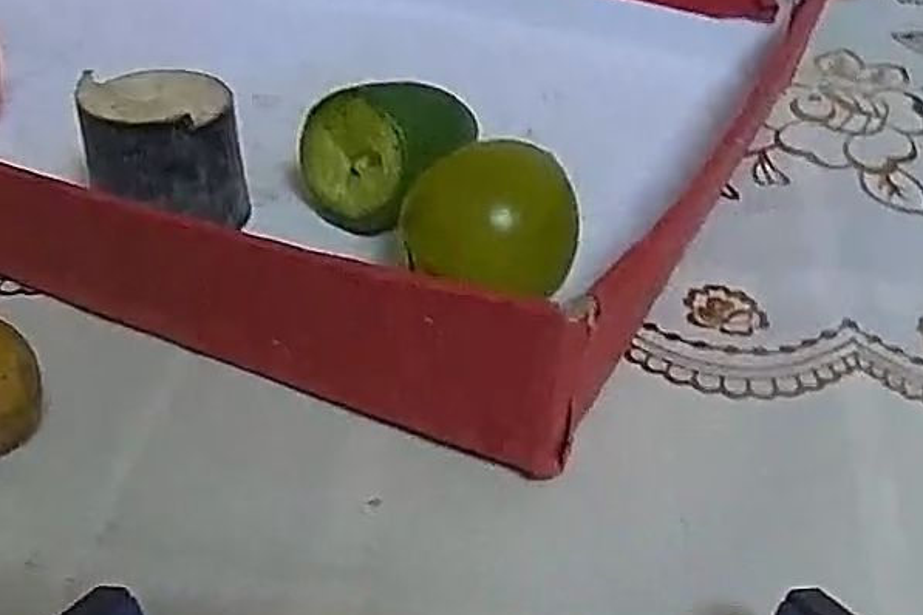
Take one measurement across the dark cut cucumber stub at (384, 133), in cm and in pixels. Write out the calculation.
Physical size ≈ 3.7 cm
Edge pixels: (315, 208), (429, 86)
Apparent size = √((429 − 315)² + (208 − 86)²) = 167 px
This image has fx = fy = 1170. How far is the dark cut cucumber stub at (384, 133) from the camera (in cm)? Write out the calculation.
Depth = focal length × physical size ÷ apparent size = 1170 × 3.7 ÷ 167 = 25.9 cm
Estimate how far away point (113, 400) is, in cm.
20.8
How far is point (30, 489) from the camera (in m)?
0.19
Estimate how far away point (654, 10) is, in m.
0.33
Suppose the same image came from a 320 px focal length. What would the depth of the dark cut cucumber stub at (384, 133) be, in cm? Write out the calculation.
Depth = focal length × physical size ÷ apparent size = 320 × 3.7 ÷ 167 = 7.1 cm
